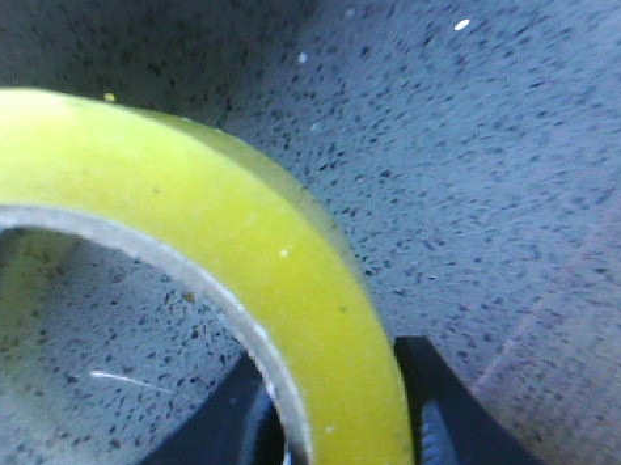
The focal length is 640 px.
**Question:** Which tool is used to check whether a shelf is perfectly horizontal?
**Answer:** A spirit level

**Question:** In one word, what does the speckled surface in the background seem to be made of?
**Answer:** Stone

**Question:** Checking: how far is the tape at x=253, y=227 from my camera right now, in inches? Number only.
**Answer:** 3.2

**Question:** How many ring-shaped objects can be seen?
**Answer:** Just one

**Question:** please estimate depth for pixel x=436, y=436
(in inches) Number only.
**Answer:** 3.1

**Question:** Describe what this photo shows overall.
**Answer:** A large yellow ring, which looks like a roll of tape, fills much of the left and lower middle of the view. It is above a dark, speckled surface, and blurry black parts, probably the gripper, show at the bottom edge.

